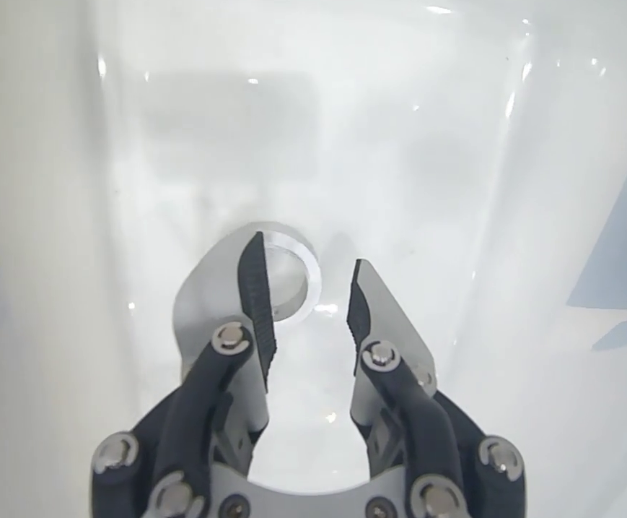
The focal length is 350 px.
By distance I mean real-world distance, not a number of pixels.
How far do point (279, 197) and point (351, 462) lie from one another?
0.603 ft

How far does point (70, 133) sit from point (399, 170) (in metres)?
0.136

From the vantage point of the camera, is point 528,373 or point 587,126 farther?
point 528,373

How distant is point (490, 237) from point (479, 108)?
0.204ft

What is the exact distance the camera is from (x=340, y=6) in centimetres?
12.9

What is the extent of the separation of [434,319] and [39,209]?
196mm

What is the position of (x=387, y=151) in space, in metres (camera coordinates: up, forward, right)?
(0.047, 0.152, 0.032)

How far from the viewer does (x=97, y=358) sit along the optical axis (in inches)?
6.73

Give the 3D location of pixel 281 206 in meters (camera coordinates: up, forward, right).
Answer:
(0.023, 0.154, -0.014)

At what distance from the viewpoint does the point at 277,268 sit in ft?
0.539

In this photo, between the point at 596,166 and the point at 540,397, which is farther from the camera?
the point at 540,397

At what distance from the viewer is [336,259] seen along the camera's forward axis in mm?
168

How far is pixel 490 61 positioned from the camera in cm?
14.3

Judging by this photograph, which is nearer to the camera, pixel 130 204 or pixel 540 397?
pixel 130 204

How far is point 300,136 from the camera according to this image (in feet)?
0.471

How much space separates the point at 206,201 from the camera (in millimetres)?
148

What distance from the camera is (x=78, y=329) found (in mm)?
163

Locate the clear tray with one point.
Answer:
[502,122]
